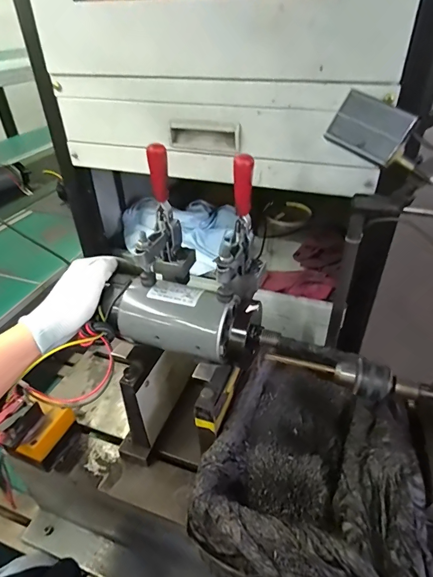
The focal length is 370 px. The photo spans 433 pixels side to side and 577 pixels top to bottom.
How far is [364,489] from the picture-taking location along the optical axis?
369mm

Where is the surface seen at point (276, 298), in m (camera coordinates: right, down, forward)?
(0.105, 0.017, 0.647)

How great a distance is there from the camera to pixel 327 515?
15.62 inches

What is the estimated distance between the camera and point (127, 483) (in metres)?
0.498

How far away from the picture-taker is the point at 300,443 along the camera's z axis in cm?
46.5

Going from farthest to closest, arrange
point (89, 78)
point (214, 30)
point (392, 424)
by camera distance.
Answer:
point (89, 78), point (214, 30), point (392, 424)

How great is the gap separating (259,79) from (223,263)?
0.258 m

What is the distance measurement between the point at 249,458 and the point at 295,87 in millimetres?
452

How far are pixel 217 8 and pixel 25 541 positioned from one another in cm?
84.1

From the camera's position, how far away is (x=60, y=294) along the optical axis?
421mm

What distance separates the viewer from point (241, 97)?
483 mm

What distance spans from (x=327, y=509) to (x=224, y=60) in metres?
0.545

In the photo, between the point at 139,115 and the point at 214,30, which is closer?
the point at 214,30

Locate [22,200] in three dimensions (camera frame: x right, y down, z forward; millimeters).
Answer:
(-667, -302, 1264)

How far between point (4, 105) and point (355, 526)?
8.239ft

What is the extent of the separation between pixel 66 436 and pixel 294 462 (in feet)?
1.053

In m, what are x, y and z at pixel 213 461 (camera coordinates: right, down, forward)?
(-0.003, 0.187, 0.398)

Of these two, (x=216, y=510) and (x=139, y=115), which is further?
(x=139, y=115)

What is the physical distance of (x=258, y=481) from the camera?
419mm

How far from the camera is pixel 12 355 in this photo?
15.10 inches

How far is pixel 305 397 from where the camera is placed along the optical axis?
20.57 inches

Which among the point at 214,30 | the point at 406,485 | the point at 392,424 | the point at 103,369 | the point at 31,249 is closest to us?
the point at 406,485

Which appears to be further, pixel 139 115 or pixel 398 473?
pixel 139 115
